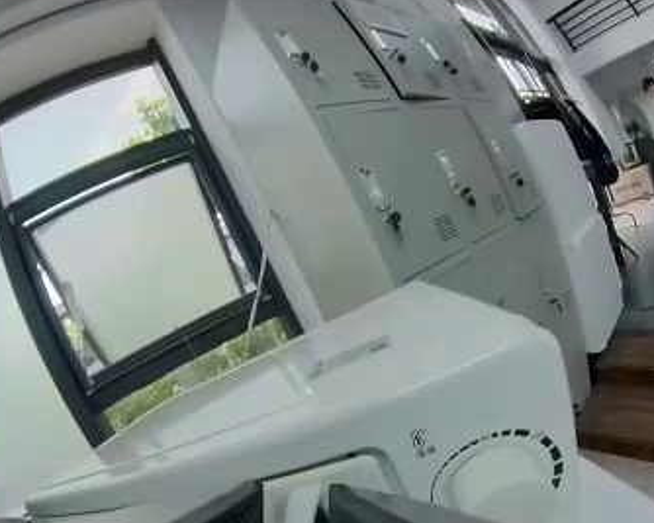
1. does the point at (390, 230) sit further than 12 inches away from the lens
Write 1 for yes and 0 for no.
1
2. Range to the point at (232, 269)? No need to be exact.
around 52 inches
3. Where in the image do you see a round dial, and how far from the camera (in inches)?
(498, 471), 3 inches
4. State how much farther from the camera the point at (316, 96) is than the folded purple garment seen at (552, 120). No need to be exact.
no folded purple garment in this image
